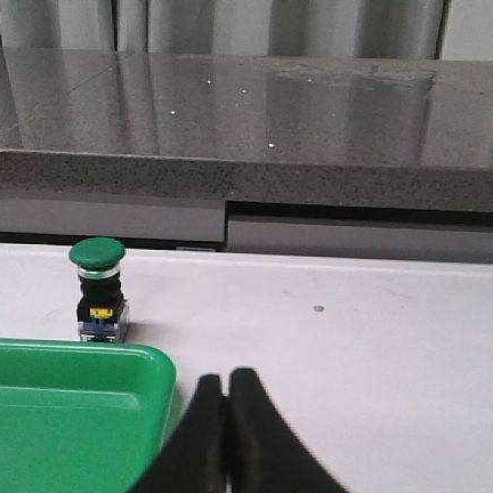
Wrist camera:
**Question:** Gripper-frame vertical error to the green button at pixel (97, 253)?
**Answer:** Down by 0.060 m.

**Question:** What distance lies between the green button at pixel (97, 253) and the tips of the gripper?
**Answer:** 0.286 m.

